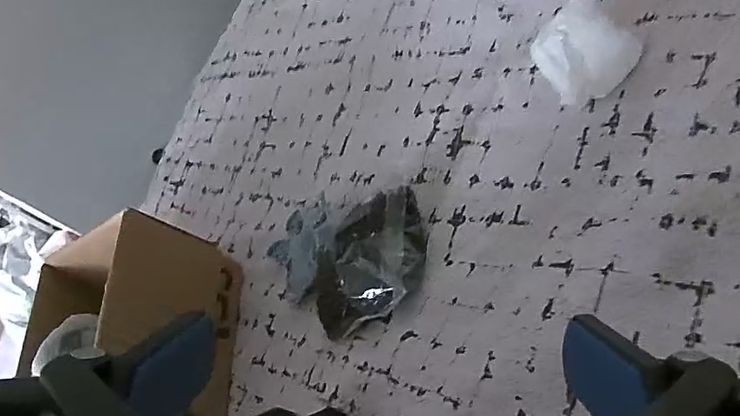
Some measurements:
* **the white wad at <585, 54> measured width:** 4.3 cm
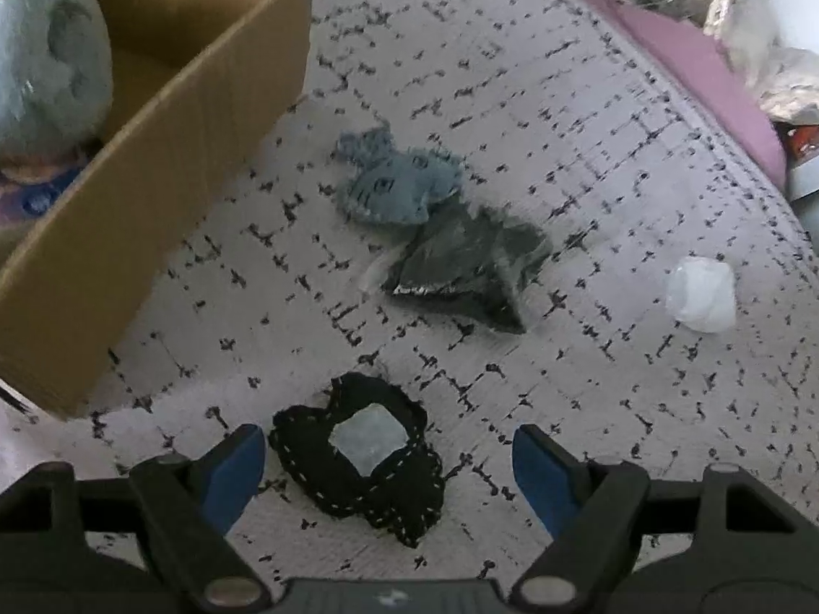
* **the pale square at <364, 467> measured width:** 2.3 cm
